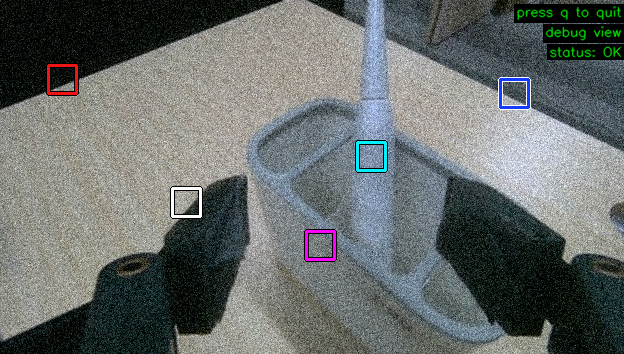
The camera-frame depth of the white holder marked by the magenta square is 16 centimetres.
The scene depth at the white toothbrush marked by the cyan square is 17 centimetres.
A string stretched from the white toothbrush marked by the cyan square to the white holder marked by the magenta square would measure 5 centimetres.
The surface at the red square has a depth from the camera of 46 centimetres.
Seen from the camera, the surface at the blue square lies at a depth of 140 centimetres.
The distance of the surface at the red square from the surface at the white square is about 33 centimetres.
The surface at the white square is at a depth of 29 centimetres.
